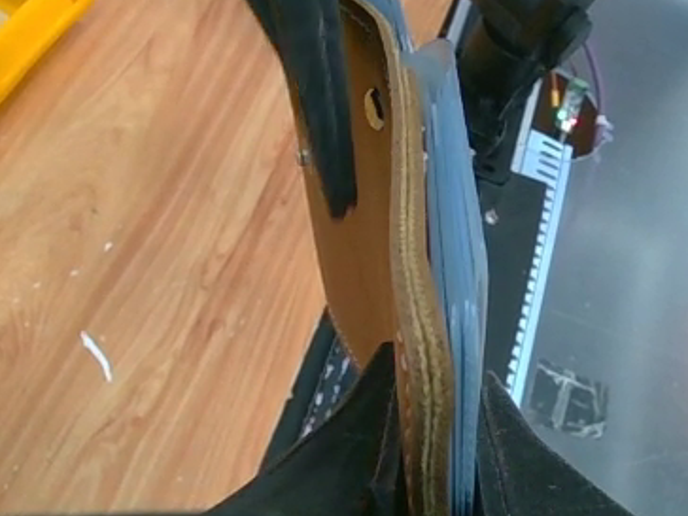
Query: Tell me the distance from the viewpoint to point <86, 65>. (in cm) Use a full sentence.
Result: In camera coordinates, point <86, 65> has a depth of 58.1 centimetres.
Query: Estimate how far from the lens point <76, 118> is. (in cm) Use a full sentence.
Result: Measured from the camera, point <76, 118> is 55.9 centimetres away.
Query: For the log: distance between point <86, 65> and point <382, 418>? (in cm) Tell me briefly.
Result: Straight-line distance, point <86, 65> to point <382, 418>: 53.0 centimetres.
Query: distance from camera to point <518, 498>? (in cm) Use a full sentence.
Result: The camera is separated from point <518, 498> by 7.8 centimetres.
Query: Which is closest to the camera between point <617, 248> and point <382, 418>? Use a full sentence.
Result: Depth-wise, of point <617, 248> and point <382, 418>, the nearer is point <382, 418>.
